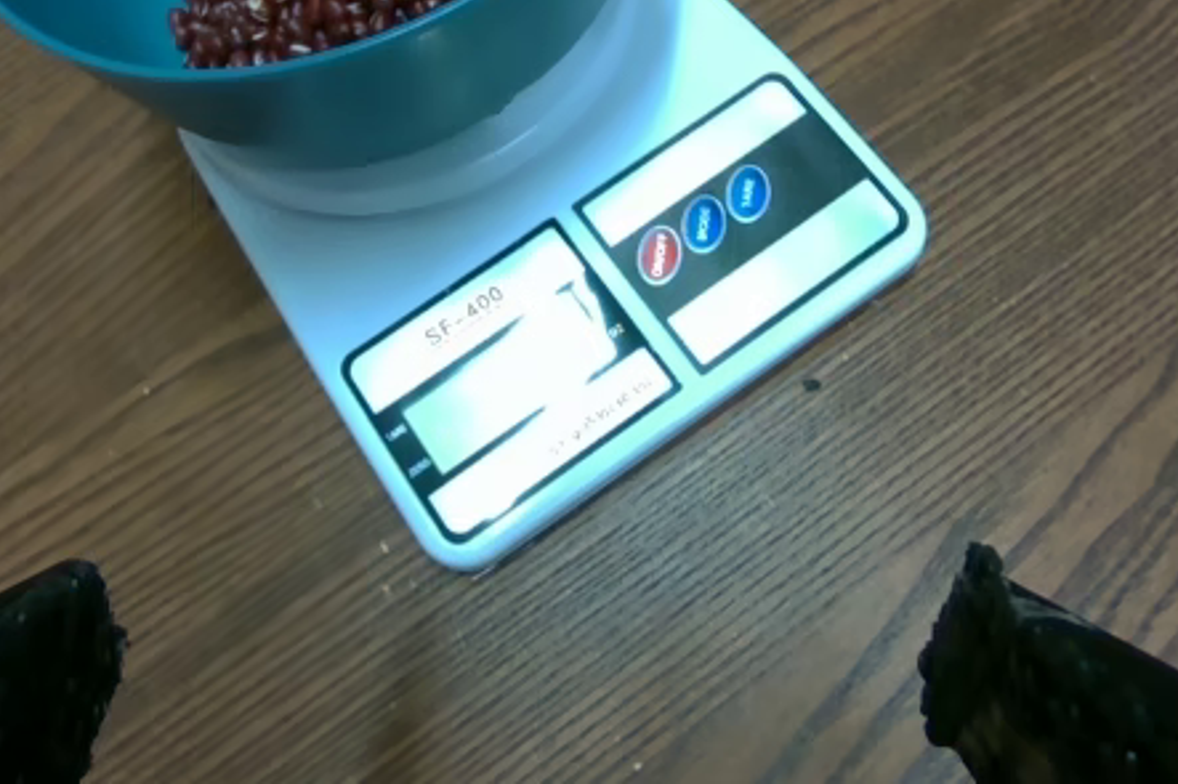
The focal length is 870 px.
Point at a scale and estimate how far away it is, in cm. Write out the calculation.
Position in the image: (546, 280)
Opposite edges: (312, 364), (797, 66)
Apparent size = sqrt((797 - 312)^2 + (364 - 66)^2) = 569 px
Physical size ≈ 15.2 cm
Depth = focal length * physical size / apparent size = 870 * 15.2 / 569 = 23.2 cm
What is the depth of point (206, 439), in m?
0.243
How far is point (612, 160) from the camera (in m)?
0.231
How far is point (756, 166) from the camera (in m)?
0.228
